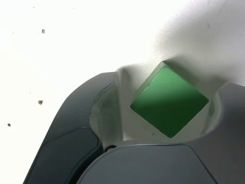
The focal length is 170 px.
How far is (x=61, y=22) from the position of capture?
159 millimetres

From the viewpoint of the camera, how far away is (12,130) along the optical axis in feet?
0.67

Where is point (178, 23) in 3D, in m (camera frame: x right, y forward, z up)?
(0.047, 0.143, 0.058)

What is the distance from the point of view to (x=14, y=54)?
6.95 inches

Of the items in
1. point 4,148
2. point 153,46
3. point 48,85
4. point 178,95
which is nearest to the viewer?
point 178,95

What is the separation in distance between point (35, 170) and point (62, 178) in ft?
0.04

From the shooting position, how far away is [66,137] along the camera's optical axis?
0.07m

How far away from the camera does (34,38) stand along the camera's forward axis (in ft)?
0.55

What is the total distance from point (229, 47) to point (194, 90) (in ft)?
0.18

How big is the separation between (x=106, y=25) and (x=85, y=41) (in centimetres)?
2.5

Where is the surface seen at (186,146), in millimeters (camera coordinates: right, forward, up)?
(23, 61, -19)

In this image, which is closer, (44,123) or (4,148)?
(44,123)

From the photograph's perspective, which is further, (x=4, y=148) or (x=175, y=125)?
(x=4, y=148)

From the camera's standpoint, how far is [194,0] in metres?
0.14

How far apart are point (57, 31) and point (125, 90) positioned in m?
0.09

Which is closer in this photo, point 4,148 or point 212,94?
point 212,94

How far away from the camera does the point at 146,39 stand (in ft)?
0.49

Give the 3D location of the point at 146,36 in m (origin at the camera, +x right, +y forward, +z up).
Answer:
(0.021, 0.150, 0.049)

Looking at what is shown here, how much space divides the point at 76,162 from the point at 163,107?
0.08 m

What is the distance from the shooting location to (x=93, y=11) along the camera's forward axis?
0.498 ft

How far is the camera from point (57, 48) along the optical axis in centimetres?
16.7

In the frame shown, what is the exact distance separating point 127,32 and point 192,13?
5.6 cm

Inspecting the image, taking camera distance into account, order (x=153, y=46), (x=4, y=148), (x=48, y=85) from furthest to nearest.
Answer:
(x=4, y=148)
(x=48, y=85)
(x=153, y=46)
